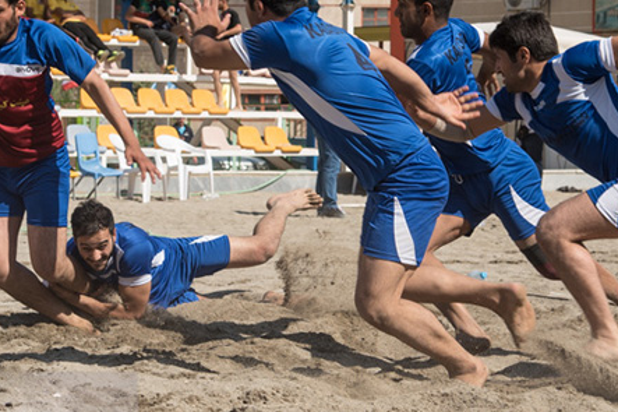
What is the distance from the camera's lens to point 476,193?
20.4ft

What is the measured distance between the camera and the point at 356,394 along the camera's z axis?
5.18m

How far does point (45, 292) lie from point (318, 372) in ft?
5.60

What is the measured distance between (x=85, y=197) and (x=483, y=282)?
11.4 m

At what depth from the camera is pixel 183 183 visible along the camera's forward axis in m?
17.4

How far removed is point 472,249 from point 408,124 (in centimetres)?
603

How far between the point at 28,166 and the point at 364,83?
6.59ft

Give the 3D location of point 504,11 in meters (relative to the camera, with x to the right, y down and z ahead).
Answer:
(4.57, -4.54, 30.48)

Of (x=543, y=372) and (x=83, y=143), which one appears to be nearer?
(x=543, y=372)

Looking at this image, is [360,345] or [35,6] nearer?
[360,345]

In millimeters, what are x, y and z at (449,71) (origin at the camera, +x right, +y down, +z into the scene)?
(658, -625, 6078)

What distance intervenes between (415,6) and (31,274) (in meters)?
2.35

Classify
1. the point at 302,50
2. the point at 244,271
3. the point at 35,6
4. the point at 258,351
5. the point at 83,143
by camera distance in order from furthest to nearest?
the point at 35,6, the point at 83,143, the point at 244,271, the point at 258,351, the point at 302,50

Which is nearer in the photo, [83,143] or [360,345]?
[360,345]

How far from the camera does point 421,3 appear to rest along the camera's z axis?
5.98m

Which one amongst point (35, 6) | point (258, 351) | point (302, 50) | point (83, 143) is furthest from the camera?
point (35, 6)

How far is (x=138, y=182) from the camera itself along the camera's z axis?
17686 millimetres

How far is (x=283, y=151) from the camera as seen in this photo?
20655mm

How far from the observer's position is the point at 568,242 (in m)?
5.45

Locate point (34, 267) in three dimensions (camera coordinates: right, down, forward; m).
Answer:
(-1.37, 0.31, 6.48)

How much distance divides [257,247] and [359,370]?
1.47 metres

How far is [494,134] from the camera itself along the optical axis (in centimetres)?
637

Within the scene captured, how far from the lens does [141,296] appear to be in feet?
21.6
